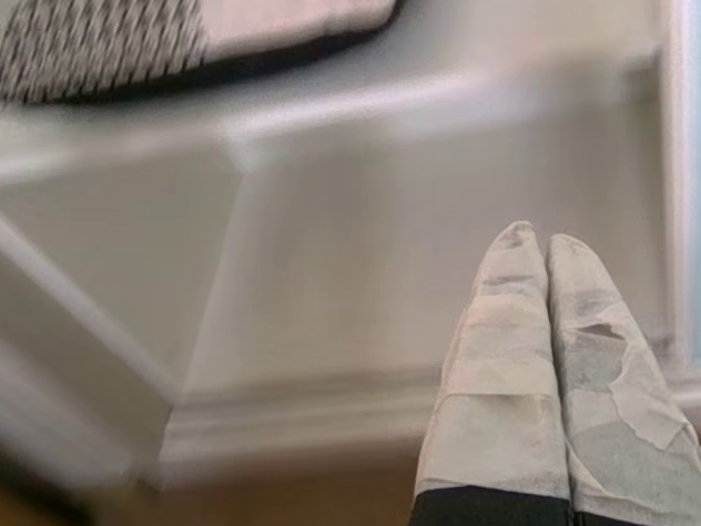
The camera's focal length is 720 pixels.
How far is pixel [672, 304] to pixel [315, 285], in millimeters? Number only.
566
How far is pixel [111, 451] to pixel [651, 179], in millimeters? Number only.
856
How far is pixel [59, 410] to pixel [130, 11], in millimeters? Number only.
497
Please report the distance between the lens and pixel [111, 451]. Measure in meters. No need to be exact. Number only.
1.00
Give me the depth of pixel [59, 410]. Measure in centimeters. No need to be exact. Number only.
92
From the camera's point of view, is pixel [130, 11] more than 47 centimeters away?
yes
